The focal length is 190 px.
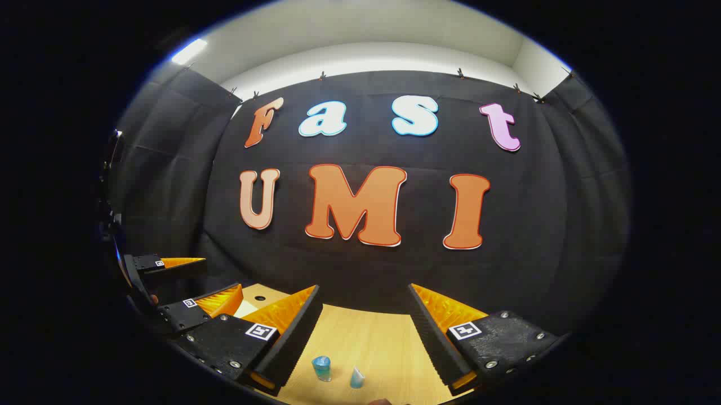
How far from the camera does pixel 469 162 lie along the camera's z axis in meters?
0.556

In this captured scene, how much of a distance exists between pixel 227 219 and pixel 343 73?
110.6cm

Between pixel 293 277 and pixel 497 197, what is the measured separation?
92.5 cm

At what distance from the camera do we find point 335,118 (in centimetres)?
68.6

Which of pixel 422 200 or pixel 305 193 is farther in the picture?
pixel 305 193

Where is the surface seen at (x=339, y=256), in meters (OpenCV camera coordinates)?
(-0.091, 0.209, 0.661)

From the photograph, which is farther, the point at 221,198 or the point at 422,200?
the point at 221,198

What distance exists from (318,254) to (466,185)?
2.057 feet

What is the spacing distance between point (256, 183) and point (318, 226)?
41.6 centimetres

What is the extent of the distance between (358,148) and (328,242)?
418 mm

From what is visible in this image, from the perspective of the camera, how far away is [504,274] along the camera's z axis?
525 mm

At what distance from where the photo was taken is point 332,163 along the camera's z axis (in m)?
0.665

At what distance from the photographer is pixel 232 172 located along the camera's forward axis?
806mm

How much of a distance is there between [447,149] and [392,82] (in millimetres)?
454

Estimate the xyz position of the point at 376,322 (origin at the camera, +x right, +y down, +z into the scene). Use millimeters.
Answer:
(52, 529, 603)

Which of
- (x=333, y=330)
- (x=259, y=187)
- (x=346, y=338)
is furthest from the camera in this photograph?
(x=259, y=187)

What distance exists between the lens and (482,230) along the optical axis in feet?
1.802

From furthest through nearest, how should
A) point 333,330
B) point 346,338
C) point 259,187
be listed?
point 259,187, point 333,330, point 346,338

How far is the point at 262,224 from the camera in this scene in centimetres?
73.6

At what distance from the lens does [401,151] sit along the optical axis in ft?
1.999

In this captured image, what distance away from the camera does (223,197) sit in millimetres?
805

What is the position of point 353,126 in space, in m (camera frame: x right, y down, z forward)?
(-0.042, -0.370, 0.660)

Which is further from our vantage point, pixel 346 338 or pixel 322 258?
pixel 322 258
